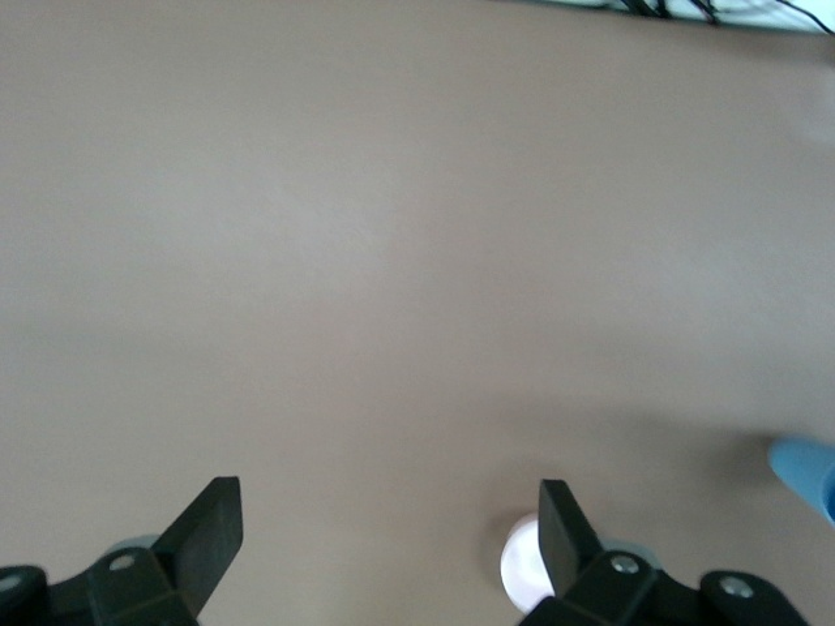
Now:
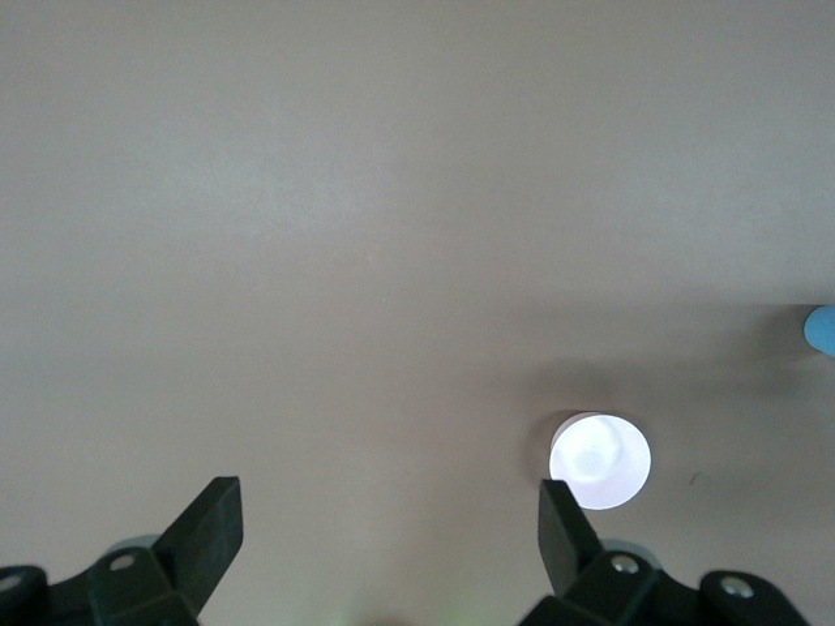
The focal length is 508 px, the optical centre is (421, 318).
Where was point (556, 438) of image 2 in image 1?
[512, 534]
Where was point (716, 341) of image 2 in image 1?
[680, 458]
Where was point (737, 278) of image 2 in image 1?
[706, 399]
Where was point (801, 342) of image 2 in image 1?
[764, 470]
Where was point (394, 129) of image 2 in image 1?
[386, 220]
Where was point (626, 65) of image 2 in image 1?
[613, 186]
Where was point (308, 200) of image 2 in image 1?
[297, 276]
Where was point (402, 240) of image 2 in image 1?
[382, 324]
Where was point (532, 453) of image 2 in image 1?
[488, 547]
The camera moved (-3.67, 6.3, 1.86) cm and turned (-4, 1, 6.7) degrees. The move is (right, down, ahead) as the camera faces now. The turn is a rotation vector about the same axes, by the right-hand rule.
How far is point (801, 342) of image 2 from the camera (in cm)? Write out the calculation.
In image 1: (764, 470)
Lens distortion: small
Corrected for the turn = (764, 470) rotated by (4, -1, -6.7) degrees = (759, 392)
Shift in y = 392 - 342 = 50 px
Pixels from centre = 392 - 318 = 74 px
Depth = (focal length * move down - pixels from centre * move ahead) / shift = (508 * 6.3 - 74 * 1.86) / 50 = (3200.4 - 137.64) / 50 = 3062.76 / 50 = 61.3 cm
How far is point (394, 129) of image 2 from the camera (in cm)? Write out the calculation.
In image 1: (386, 220)
Lens distortion: small
Corrected for the turn = (386, 220) rotated by (4, -1, -6.7) degrees = (363, 188)
Shift in y = 188 - 129 = 59 px
Pixels from centre = 188 - 318 = -130 px
Depth = (focal length * move down - pixels from centre * move ahead) / shift = (508 * 6.3 - (-130) * 1.86) / 59 = (3200.4 - (-241.8)) / 59 = 3442.2 / 59 = 58.3 cm
